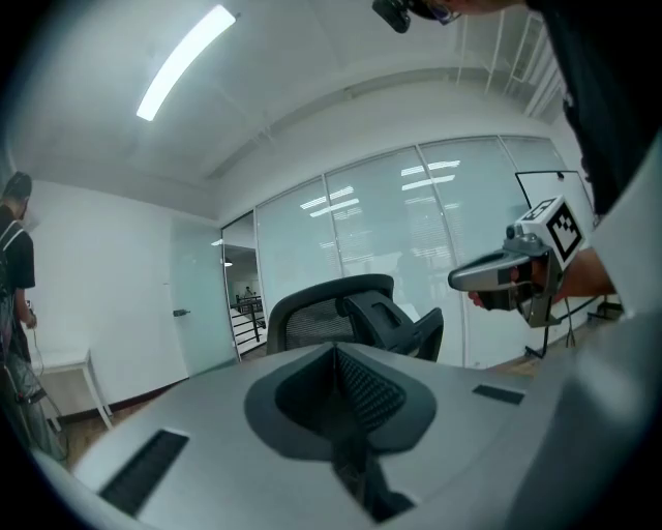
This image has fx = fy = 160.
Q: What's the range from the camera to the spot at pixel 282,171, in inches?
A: 72.2 in
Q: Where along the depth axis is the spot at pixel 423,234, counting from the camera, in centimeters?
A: 127.8 cm
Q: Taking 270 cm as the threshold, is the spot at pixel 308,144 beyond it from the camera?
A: no
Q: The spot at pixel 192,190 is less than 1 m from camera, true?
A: no
